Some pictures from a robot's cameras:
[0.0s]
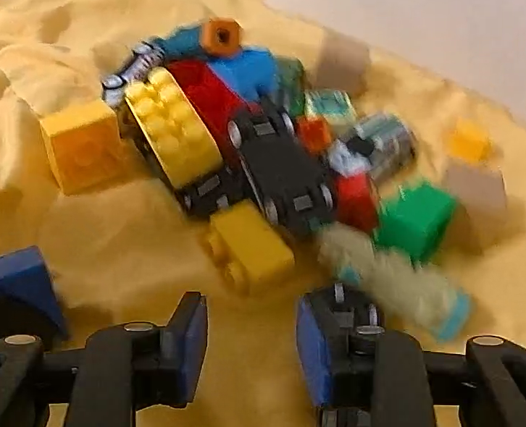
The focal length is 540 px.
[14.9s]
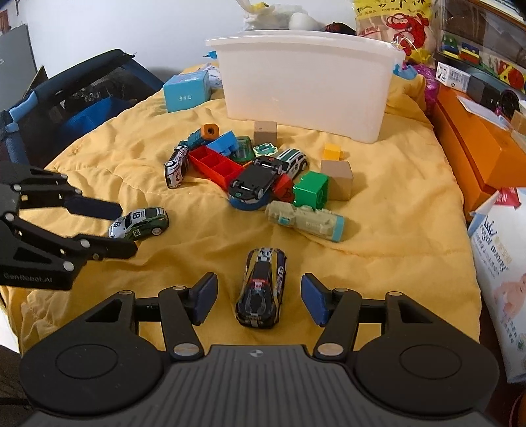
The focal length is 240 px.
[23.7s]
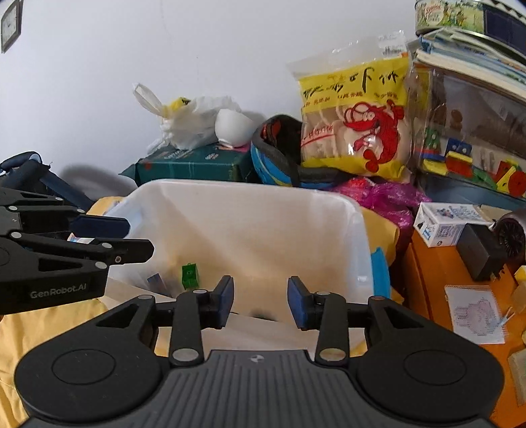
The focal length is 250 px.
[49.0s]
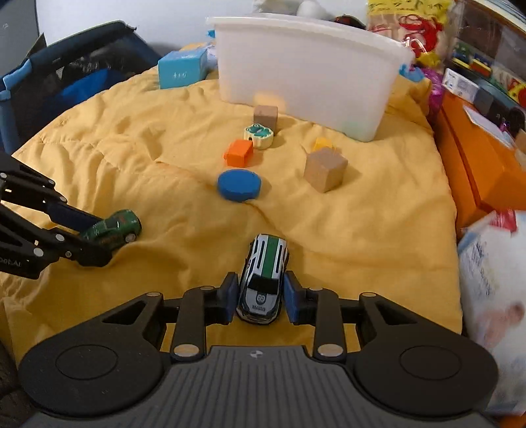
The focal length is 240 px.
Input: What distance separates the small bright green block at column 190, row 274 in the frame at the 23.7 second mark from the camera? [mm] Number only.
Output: 333
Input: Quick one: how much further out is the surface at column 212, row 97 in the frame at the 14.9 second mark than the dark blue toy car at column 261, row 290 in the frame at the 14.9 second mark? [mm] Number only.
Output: 285
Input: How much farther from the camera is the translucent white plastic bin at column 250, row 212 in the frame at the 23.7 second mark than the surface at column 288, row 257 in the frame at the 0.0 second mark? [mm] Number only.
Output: 98
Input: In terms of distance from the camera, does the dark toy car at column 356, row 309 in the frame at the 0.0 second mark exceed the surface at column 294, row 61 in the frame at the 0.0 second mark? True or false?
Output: False
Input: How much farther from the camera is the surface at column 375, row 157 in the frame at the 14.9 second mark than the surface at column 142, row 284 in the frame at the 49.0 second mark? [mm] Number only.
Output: 119
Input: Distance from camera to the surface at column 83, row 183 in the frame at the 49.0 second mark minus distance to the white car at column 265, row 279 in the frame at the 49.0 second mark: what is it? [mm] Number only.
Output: 75
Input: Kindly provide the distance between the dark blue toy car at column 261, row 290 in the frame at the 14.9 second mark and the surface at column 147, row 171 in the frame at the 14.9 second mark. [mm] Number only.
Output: 217
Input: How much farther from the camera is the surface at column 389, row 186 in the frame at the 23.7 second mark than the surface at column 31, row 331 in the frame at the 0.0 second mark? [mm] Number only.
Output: 227
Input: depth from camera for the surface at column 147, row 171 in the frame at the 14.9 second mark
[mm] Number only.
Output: 281
